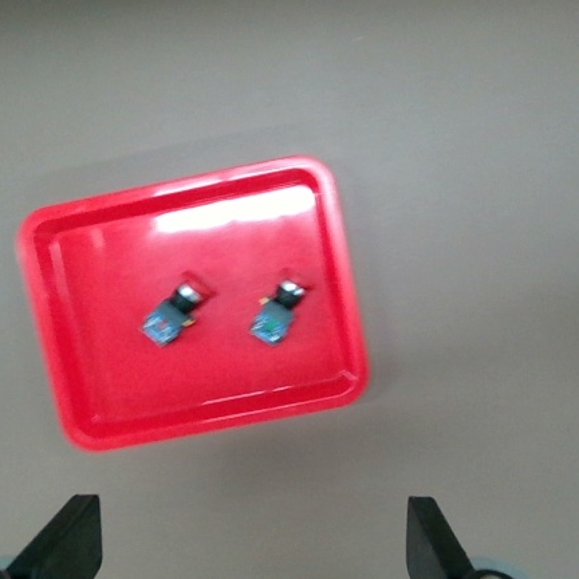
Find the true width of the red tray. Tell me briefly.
Approximately 33.5 centimeters.
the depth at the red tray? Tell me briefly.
I'd estimate 58.0 centimeters.
